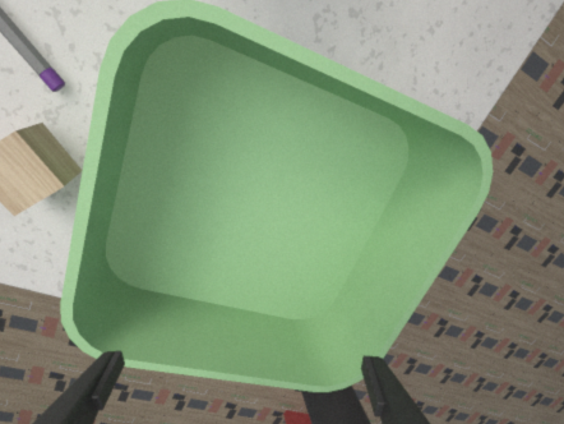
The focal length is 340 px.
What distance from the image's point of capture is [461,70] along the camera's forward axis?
0.276m

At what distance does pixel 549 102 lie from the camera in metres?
1.374

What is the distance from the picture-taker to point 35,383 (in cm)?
131.1

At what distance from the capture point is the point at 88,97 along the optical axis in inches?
8.76

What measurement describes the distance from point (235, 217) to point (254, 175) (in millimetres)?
38

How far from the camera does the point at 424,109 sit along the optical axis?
7.45 inches

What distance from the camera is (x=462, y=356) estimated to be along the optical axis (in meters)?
1.840

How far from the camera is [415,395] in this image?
1884mm

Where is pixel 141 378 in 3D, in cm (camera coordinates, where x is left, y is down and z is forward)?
(64.1, 75.8, 142.3)

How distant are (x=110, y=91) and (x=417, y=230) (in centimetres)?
21.7

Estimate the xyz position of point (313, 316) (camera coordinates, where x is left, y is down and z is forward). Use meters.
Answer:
(-0.030, 0.105, 0.329)

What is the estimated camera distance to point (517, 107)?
135.1 centimetres
